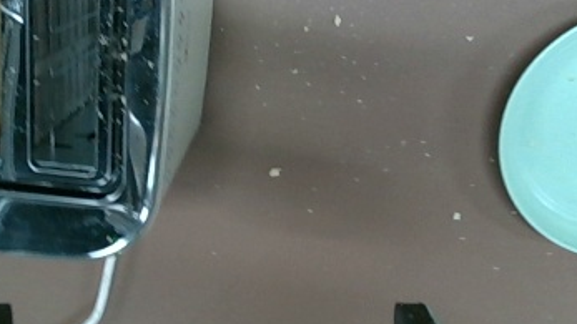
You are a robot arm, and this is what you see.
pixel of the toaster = (35, 0)
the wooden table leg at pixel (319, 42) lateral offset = Not in the image
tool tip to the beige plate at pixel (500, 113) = Not in this picture
